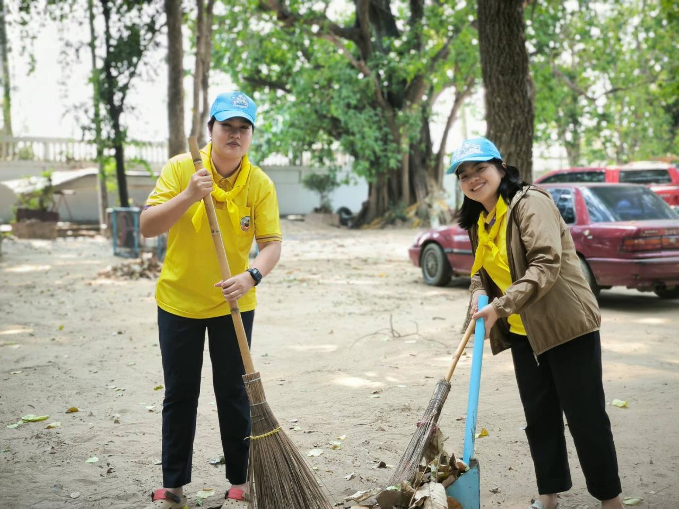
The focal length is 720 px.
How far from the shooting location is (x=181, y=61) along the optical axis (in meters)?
13.2

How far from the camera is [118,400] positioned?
536 cm

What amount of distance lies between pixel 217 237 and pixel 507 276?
130 centimetres

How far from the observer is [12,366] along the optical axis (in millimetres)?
6383

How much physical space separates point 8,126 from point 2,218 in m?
7.63

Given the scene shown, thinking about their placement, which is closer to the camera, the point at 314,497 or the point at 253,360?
the point at 314,497

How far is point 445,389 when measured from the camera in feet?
10.5

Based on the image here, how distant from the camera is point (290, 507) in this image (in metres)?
3.12

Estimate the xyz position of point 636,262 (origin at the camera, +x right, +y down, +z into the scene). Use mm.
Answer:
(3293, 91, 8016)

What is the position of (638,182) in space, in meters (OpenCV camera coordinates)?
(6.04, -1.45, 14.59)

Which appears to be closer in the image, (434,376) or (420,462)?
(420,462)

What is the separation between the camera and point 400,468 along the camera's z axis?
10.3 feet

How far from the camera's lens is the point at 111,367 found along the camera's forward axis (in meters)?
6.41

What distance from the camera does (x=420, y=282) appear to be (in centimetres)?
1145

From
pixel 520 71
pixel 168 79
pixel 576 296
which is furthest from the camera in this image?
pixel 168 79

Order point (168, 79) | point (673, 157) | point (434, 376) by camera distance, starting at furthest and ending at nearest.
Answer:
point (673, 157) → point (168, 79) → point (434, 376)

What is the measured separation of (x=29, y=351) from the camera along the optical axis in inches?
276

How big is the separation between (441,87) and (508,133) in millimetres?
14108

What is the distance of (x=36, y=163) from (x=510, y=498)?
23.2 m

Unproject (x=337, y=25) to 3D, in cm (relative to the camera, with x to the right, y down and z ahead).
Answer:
(-5, -669, 2111)

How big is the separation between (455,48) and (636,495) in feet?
57.5

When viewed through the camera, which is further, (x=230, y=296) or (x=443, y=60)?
(x=443, y=60)

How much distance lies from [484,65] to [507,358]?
3883 mm
